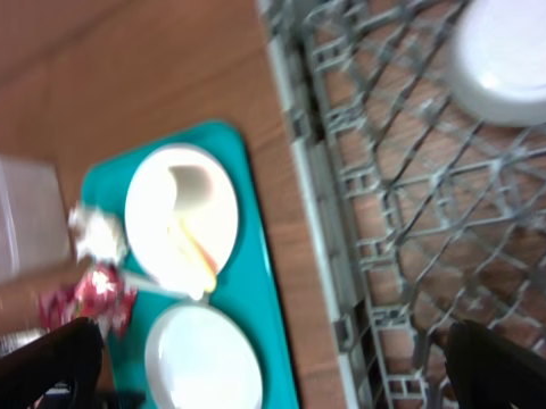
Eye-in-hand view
The TCP, moving up or down in the tool frame to center on the white bowl at column 535, row 47, needs to go 6.5 cm up.
The remaining forward travel before the fingers are even with the teal tray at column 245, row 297 is 30.4 cm.
The image puts the white bowl at column 535, row 47 at a depth of 25.1 cm.
Right now, the dishwasher rack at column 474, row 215 is 31.8 cm from the gripper tips.
The lateral correction needed for the teal tray is to the left.
The side of the gripper that the white bowl at column 535, row 47 is on is the right.
